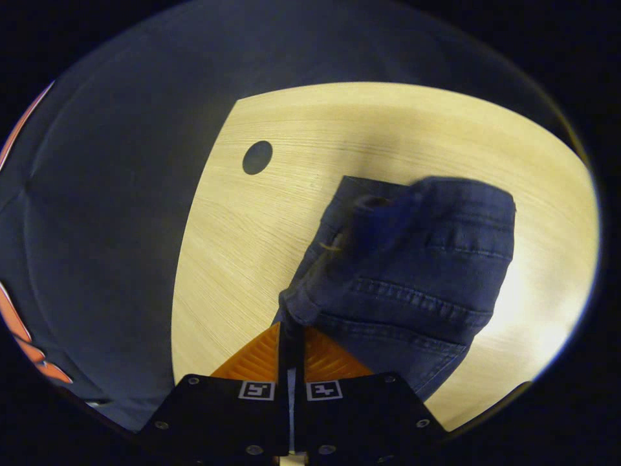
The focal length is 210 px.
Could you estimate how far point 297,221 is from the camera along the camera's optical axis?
0.759 feet

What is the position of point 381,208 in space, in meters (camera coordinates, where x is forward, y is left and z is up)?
(0.166, -0.060, 0.023)

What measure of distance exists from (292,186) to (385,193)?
0.112 meters

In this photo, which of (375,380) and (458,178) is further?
(458,178)

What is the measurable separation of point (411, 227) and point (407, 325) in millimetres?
89

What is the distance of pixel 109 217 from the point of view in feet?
0.735

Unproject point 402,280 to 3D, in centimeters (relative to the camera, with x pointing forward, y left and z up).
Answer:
(14.9, -7.4, -4.2)

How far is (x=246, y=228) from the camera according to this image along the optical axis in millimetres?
275

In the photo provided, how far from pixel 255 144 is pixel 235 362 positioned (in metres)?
0.313

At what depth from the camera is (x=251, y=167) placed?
284 mm

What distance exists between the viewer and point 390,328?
142mm

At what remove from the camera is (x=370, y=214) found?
0.168 m

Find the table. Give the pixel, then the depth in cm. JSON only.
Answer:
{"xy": [260, 246], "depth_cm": 25.8}

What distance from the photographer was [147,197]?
0.914ft

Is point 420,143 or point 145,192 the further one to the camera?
point 145,192

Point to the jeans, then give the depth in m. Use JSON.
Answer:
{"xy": [415, 278], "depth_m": 0.145}

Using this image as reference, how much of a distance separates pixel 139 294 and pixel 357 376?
1.545 feet

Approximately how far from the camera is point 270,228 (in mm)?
253

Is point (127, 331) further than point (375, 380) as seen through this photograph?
Yes
